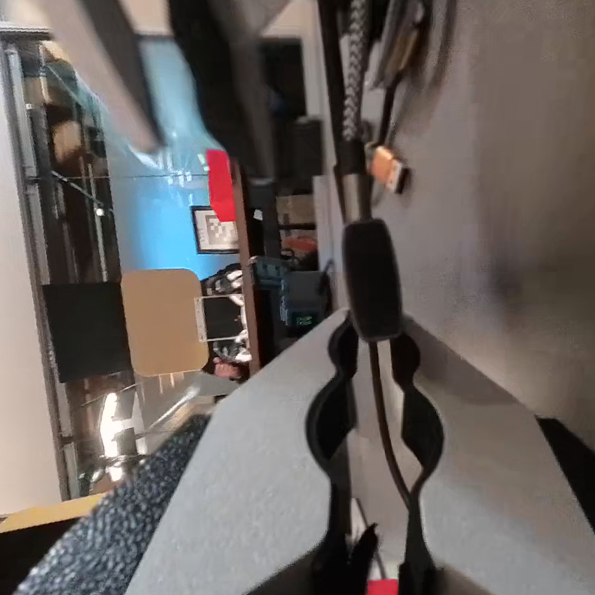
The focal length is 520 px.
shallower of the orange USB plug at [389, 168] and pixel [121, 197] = the orange USB plug at [389, 168]
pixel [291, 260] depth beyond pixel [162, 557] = 70.0 inches
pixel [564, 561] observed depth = 2.4 inches
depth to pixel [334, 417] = 3.9 inches
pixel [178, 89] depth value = 163.2 inches
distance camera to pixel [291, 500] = 3.0 inches
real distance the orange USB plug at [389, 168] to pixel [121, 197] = 161.5 inches
